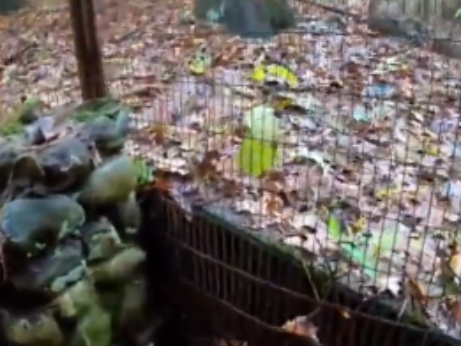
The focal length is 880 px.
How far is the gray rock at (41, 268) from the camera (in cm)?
259.6
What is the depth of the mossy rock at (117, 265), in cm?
285.9
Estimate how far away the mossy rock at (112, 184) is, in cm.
282.9
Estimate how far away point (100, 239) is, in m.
2.783
